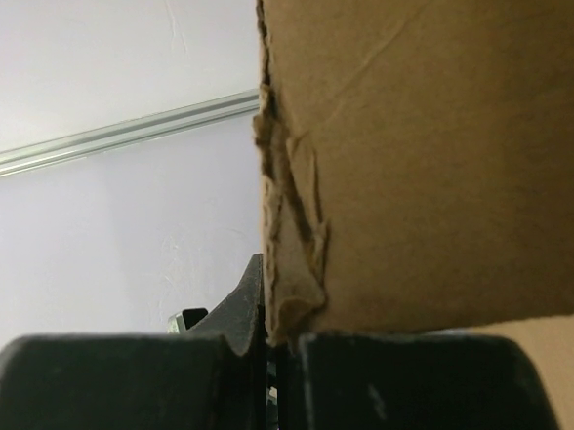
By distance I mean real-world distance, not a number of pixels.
Determine the distance from point (228, 54) to point (146, 149). No need to be exact. Tell me briefly.
Around 23 cm.
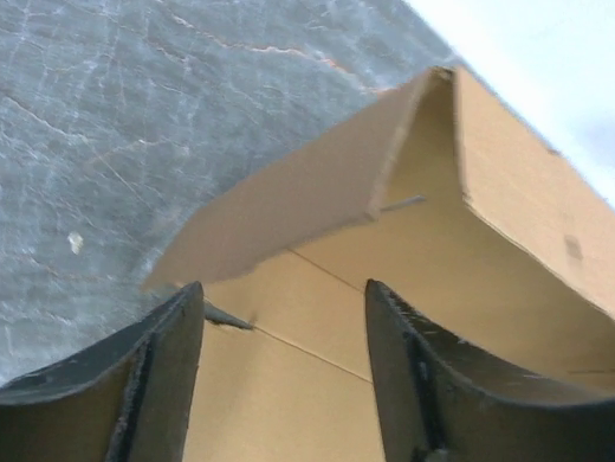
Determine the distance from point (60, 213) to point (494, 107). No need to be exact. Tell me briefly.
Around 21 cm.
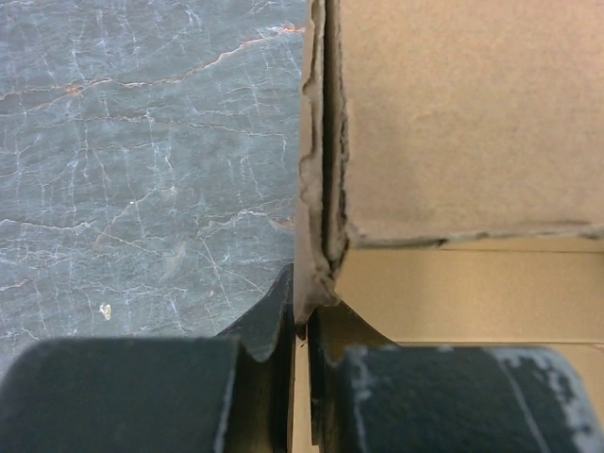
Determine the distance from point (328, 330) to point (545, 116). No need to be exact. Tell me briefly.
Around 7 cm.
